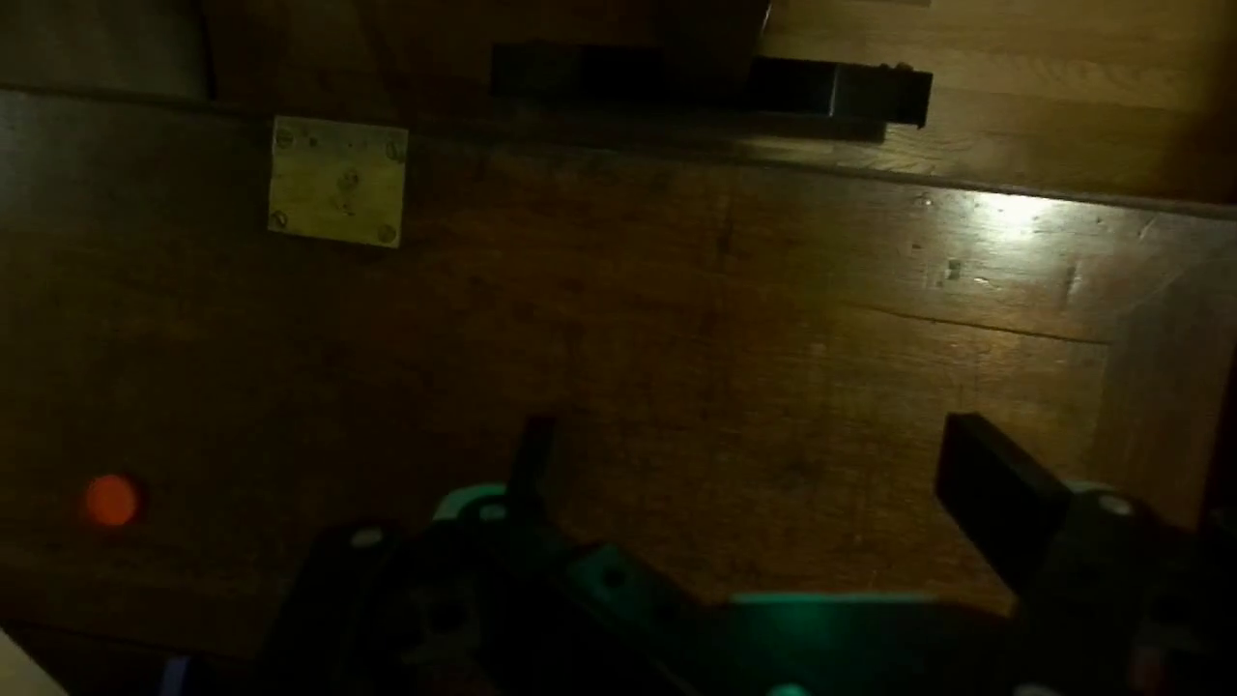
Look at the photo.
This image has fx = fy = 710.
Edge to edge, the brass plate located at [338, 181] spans 7.9 cm.
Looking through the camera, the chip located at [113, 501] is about 43.6 cm away.
